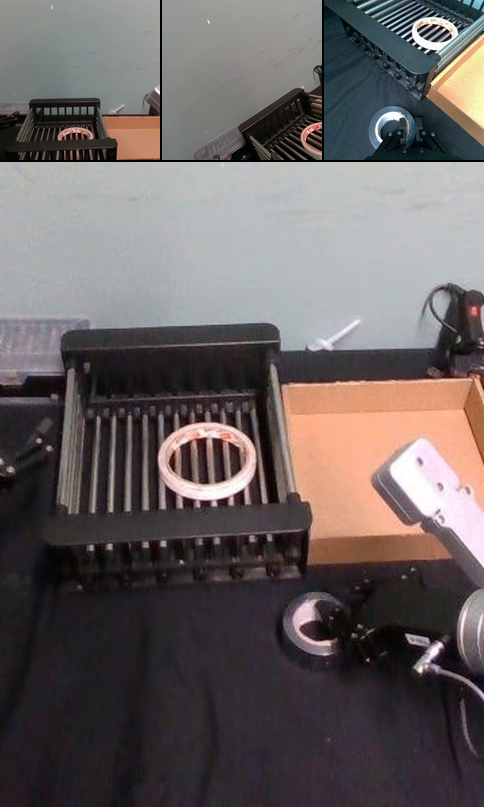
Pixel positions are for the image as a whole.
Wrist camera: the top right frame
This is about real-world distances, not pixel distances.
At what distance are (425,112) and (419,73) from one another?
0.088 meters

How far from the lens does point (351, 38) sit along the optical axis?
0.936ft

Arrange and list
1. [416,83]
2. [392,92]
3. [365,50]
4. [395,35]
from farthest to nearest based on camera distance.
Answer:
[365,50] > [392,92] > [416,83] > [395,35]

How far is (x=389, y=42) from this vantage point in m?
0.158

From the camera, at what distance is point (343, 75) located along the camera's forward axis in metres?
0.236

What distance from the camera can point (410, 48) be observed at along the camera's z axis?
0.152 meters

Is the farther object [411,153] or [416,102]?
[416,102]

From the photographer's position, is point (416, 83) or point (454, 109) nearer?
point (454, 109)

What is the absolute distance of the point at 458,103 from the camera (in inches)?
8.09

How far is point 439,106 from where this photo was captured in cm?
20.0

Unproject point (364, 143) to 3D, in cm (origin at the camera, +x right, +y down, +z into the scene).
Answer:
(-5.3, 8.6, 17.4)

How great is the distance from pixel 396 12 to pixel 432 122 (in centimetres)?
27.6

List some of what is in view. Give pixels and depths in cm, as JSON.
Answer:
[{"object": "black box", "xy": [386, 39], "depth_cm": 16.2}, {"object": "white tape", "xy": [433, 28], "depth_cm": 29.6}]

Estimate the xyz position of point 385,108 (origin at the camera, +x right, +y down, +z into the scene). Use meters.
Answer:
(-0.027, 0.042, 0.193)

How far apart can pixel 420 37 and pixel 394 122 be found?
16.6 cm

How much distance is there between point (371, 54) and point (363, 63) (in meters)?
0.023

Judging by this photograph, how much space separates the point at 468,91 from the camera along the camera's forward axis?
8.59 inches

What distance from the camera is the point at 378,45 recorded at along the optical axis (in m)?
0.156
